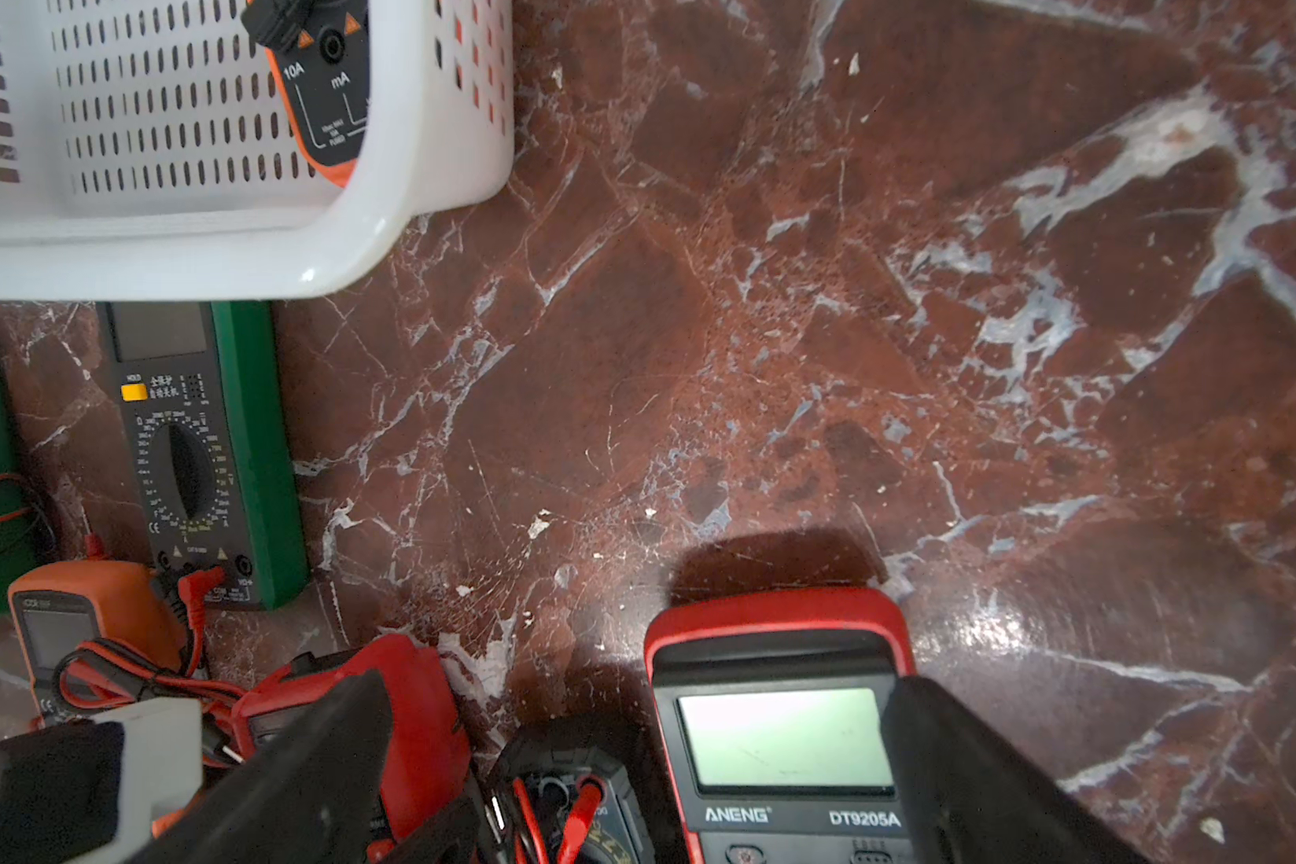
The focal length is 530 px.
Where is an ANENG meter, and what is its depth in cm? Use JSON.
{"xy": [778, 672], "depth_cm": 17.0}
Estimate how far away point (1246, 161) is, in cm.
14.3
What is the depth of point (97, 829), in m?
0.157
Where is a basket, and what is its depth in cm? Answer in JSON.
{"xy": [101, 167], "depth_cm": 26.9}
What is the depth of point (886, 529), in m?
0.185
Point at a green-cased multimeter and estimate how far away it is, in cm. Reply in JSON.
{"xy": [190, 354], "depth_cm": 23.9}
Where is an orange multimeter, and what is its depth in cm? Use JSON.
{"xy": [75, 600], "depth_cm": 26.6}
